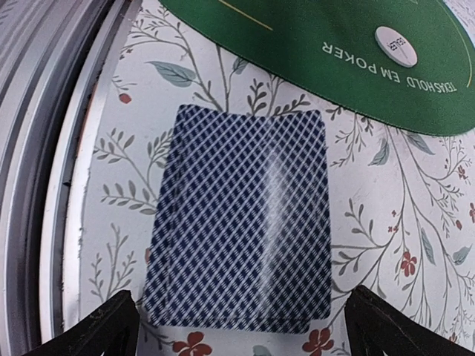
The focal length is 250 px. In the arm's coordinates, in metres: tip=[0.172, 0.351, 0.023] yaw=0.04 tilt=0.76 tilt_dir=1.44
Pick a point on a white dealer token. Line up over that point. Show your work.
White dealer token: at (395, 44)
Spot straight below the gripper: (242, 305)
Offset right in the picture ≈ 0.145 m
Offset up in the picture ≈ 0.183 m
Picture right, in the arm's axes = (cos(yaw), sin(yaw)) = (cos(0.04), sin(0.04)) = (0.999, 0.040)
Picture up, in the arm's axes = (-sin(yaw), cos(yaw)) = (-0.040, 0.999)
Move = offset right × picture right + offset up × picture up = 0.145 × (0.999, 0.040) + 0.183 × (-0.040, 0.999) = (0.138, 0.189) m
Goal = tip + move = (0.172, 0.351) + (0.138, 0.189) = (0.310, 0.540) m
Distance to move = √(0.138² + 0.189²) = 0.234 m
Lined up before the move (within 0.02 m)? 0.234 ≥ 0.02, so no
